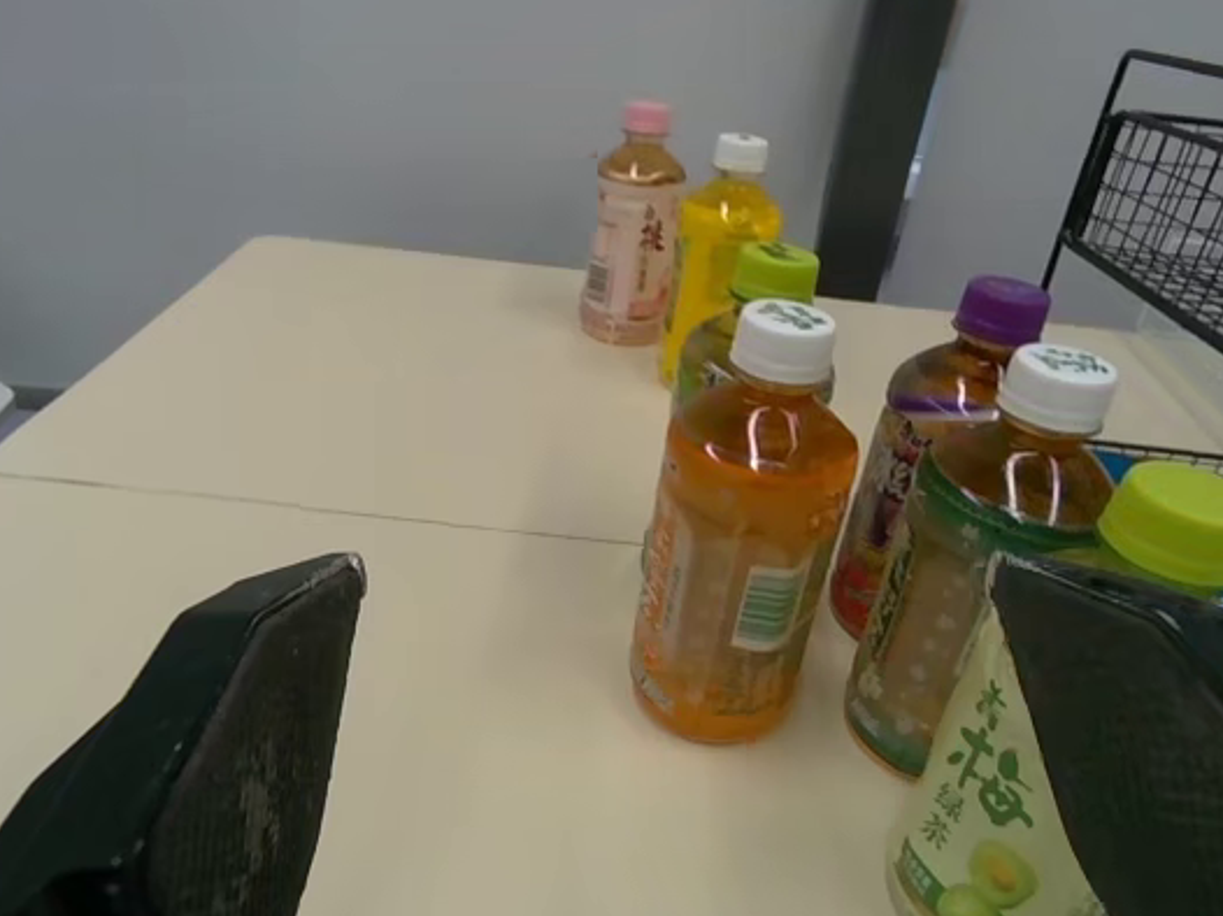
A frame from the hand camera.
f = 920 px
If the camera wanted to lean toward the purple cap seen at (1003,308), which way would it lean, right or left?
(A) right
(B) left
A
A vertical line sweeps across the photo from right to left. Which does it reach last, the pink-capped bottle seen at (631,261) or the white cap seen at (1059,387)?
(A) the white cap
(B) the pink-capped bottle
B
If image x increased to the left instead, would the x of the pink-capped bottle seen at (631,261) minus the x of the purple cap seen at (1003,308) be positive or negative?
(A) positive
(B) negative
A
After flipping this image so top swaps with bottom, is the white cap seen at (1059,387) on the right or left?
(A) left
(B) right
B
